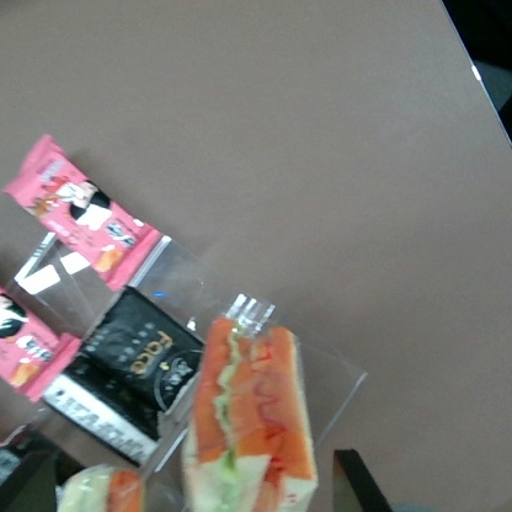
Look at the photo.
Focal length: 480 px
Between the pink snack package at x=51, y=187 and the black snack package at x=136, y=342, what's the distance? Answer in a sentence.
My estimate is 14.1 cm.
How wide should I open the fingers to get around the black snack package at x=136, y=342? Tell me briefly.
roughly 6.7 cm
